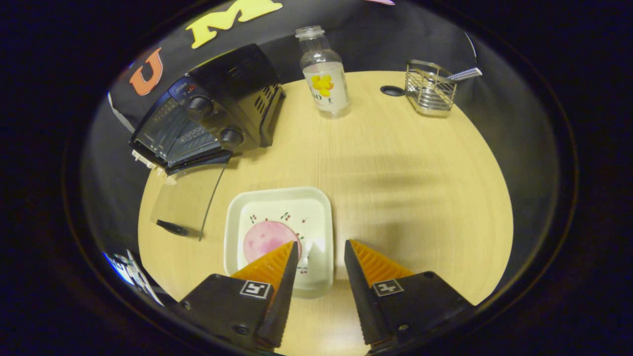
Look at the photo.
1. depth from camera for pixel <315, 66>
Estimated at 170 millimeters.
2. From this vantage point, how far off is pixel <295, 190>?
I'd estimate 202 millimeters.
3. At what distance from the camera does pixel <382, 247> appear?
That's 152 millimeters.
4. Distance of pixel <231, 241> from the lens?
Close to 190 millimeters.
5. Is it pixel <401, 113> or pixel <230, 261> that's farther from the camera?
It would be pixel <401, 113>.
6. What's the as-the-crow-flies distance from pixel <382, 247> to pixel <315, 66>?
About 278 millimeters.
7. Estimate the camera's range to pixel <411, 140>.
Looks like 206 millimeters.
